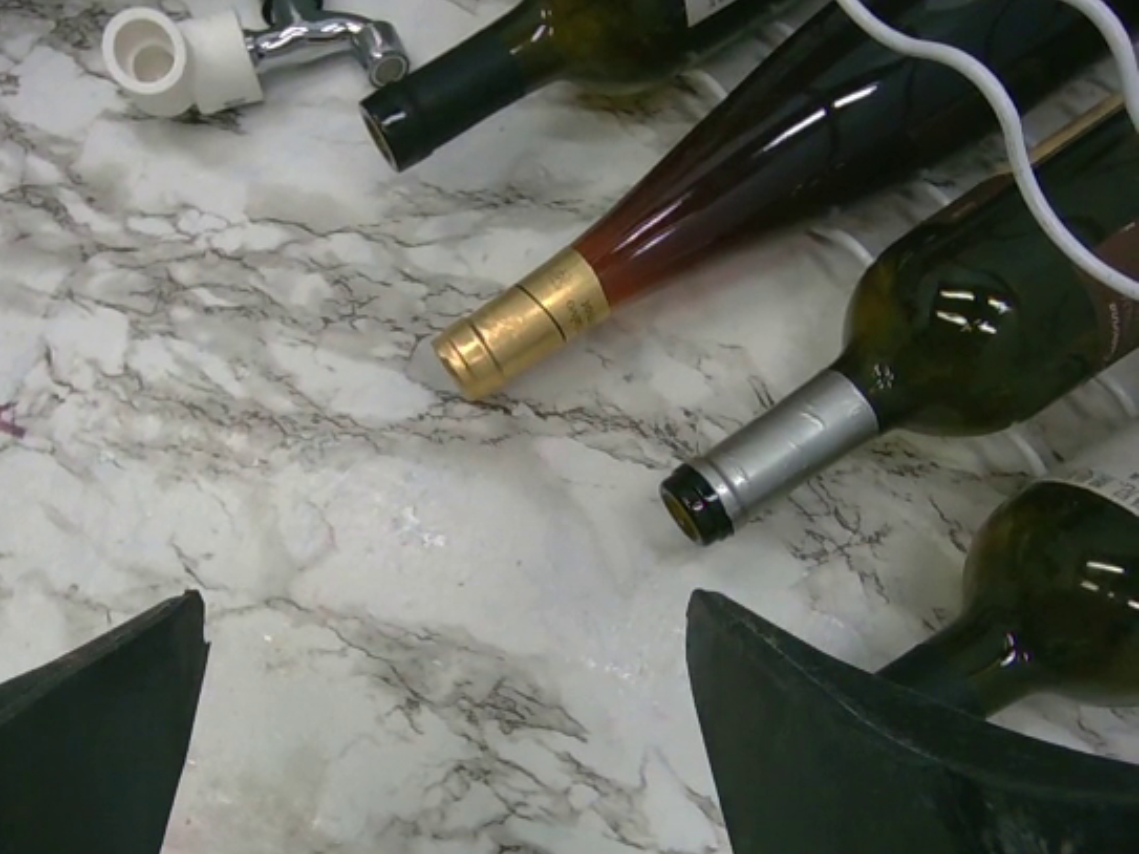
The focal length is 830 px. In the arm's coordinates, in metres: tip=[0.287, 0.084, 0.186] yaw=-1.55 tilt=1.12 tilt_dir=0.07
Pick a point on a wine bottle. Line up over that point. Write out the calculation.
Wine bottle: pixel (609, 45)
Where the gripper would land: (511, 668)
Error right in the image ≈ 0.048 m
Error up in the image ≈ 0.222 m
Image right, in the arm's axes = (cos(yaw), sin(yaw)) = (cos(-1.55), sin(-1.55)) = (0.021, -1.000)
Image up, in the arm's axes = (-sin(yaw), cos(yaw)) = (1.000, 0.021)
Move = error right × image right + error up × image up = 0.048 × (0.021, -1.000) + 0.222 × (1.000, 0.021) = (0.223, -0.043) m
Goal = tip + move = (0.287, 0.084) + (0.223, -0.043) = (0.510, 0.041) m
Length of the move = √(0.223² + (-0.043)²) = 0.227 m
Lined up already (within 0.02 m)? 0.227 ≥ 0.02, so no
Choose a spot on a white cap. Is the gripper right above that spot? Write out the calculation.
White cap: pixel (177, 66)
Where the gripper would land: (511, 668)
Error right in the image ≈ -0.127 m
Error up in the image ≈ 0.243 m
Image right, in the arm's axes = (cos(yaw), sin(yaw)) = (cos(-1.55), sin(-1.55)) = (0.021, -1.000)
Image up, in the arm's axes = (-sin(yaw), cos(yaw)) = (1.000, 0.021)
Move = error right × image right + error up × image up = -0.127 × (0.021, -1.000) + 0.243 × (1.000, 0.021) = (0.240, 0.132) m
Goal = tip + move = (0.287, 0.084) + (0.240, 0.132) = (0.527, 0.216) m
Length of the move = √(0.240² + 0.132²) = 0.274 m
Lined up (within 0.02 m)? 0.274 ≥ 0.02, so no
